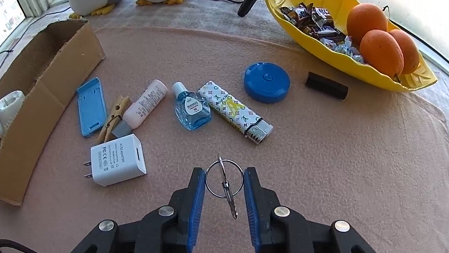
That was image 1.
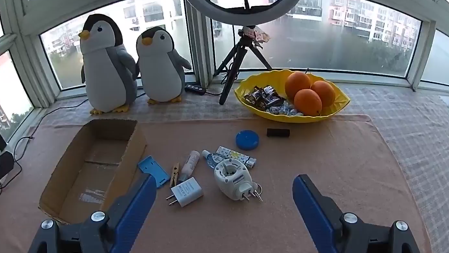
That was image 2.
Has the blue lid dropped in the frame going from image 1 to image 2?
yes
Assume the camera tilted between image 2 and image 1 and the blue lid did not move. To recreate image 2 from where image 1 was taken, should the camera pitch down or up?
up
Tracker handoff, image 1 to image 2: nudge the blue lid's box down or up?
down
